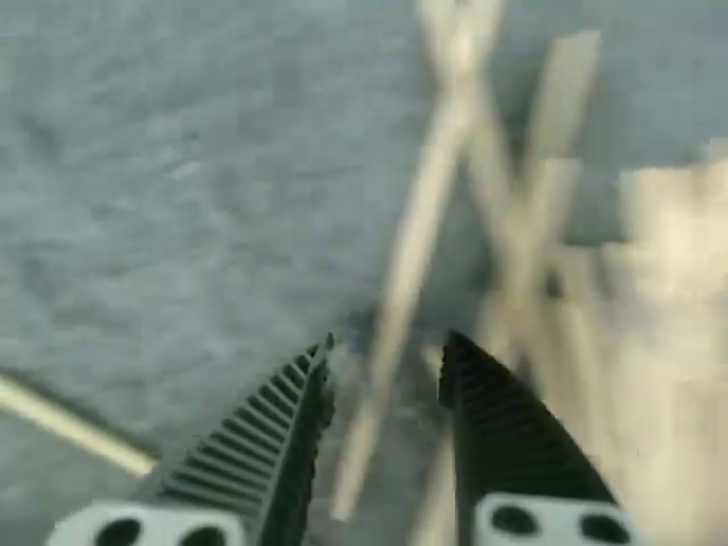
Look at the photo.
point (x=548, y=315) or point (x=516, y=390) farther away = Point (x=548, y=315)
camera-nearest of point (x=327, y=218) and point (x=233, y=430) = Point (x=233, y=430)
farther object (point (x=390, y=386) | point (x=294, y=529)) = Point (x=390, y=386)
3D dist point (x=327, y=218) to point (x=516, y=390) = 6.6cm
